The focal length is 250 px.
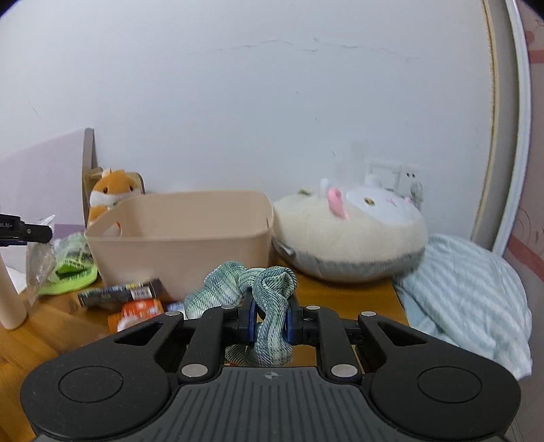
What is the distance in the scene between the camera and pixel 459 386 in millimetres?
41

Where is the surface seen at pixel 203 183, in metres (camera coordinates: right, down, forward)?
(-0.177, -0.142, 0.644)

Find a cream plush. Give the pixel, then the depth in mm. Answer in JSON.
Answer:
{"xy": [350, 235], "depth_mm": 346}

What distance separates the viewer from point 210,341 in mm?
71

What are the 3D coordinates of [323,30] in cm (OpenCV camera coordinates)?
(12.4, -48.9, 44.4)

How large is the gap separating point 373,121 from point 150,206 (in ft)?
1.782

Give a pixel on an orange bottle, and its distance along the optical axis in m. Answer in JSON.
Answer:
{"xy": [139, 311], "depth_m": 0.291}

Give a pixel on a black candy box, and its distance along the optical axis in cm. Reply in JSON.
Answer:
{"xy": [119, 292], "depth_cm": 31.2}

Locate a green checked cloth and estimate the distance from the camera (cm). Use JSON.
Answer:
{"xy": [258, 289], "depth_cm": 12.5}

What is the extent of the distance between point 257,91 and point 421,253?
1.626 ft

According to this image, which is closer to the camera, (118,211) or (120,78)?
(118,211)

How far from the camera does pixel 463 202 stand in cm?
58.3

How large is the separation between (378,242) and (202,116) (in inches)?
19.69

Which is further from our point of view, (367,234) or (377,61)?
(377,61)

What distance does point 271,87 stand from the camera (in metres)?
0.523

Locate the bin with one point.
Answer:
(180, 238)

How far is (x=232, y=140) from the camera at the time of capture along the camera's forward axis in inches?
23.19

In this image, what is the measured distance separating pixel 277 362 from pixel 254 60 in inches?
24.29

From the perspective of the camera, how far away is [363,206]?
0.377 meters

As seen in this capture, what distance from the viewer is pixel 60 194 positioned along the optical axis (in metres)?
0.604

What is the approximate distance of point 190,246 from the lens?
307 millimetres

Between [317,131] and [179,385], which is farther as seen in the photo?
[317,131]
